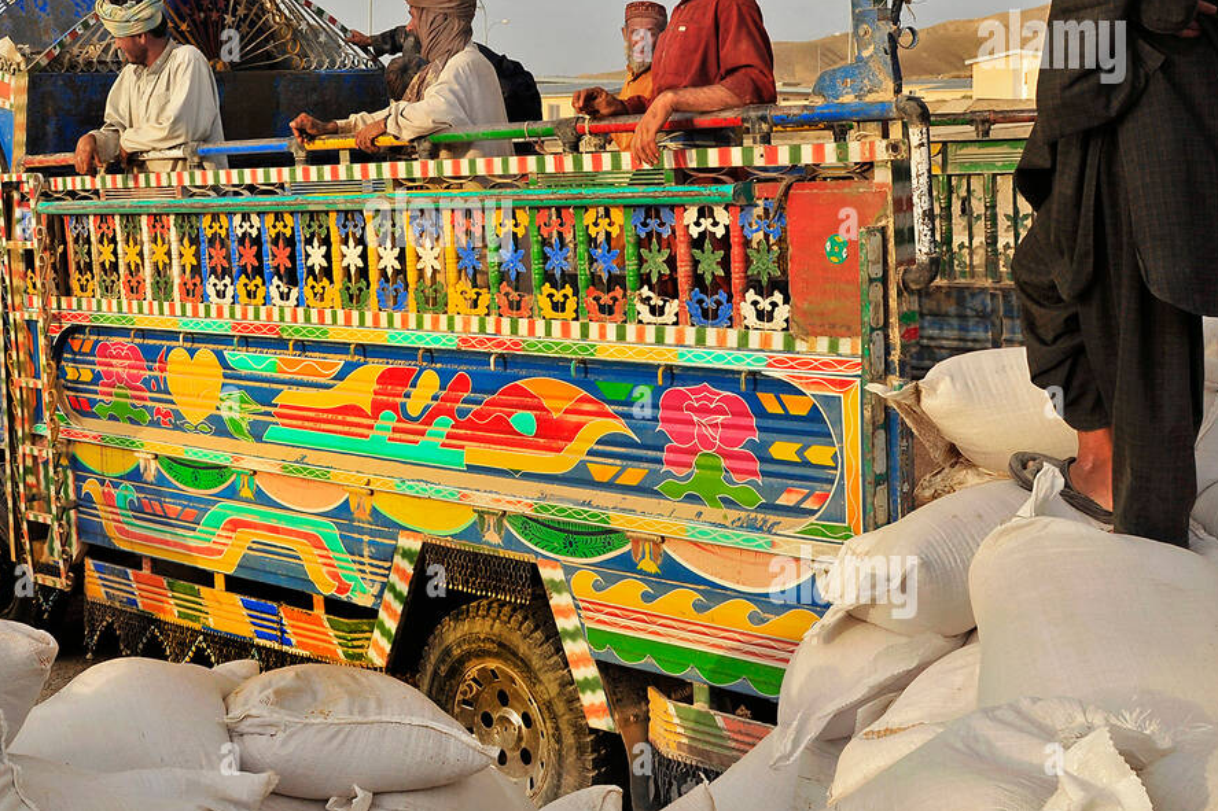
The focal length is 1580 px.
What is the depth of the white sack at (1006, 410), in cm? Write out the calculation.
Endpoints: (941, 362), (1006, 472)
Actual size ≈ 27.8 cm
Apparent size = √((1006 - 941)² + (472 - 362)²) = 128 px
Distance from the camera = focal length × actual size / apparent size = 1580 × 27.8 / 128 = 343.2 cm
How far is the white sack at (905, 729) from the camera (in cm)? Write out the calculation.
Endpoints: (975, 638), (831, 802)
Actual size ≈ 39.7 cm
Apparent size = √((975 - 831)² + (802 - 638)²) = 218 px
Distance from the camera = focal length × actual size / apparent size = 1580 × 39.7 / 218 = 287.7 cm
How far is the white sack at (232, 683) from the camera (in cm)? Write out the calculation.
Endpoints: (261, 665), (224, 706)
Actual size ≈ 12.6 cm
Apparent size = √((261 - 224)² + (706 - 665)²) = 55 px
Distance from the camera = focal length × actual size / apparent size = 1580 × 12.6 / 55 = 362.0 cm
